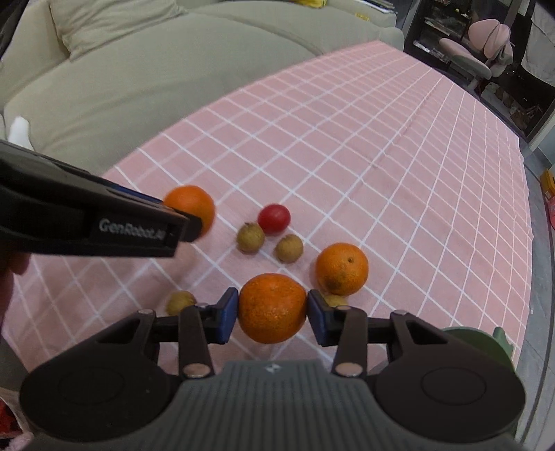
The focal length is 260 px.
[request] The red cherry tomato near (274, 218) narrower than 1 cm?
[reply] No
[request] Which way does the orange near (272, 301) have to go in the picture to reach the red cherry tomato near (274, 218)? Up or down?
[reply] Up
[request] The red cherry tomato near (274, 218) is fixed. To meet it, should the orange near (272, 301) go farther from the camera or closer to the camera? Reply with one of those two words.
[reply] Farther
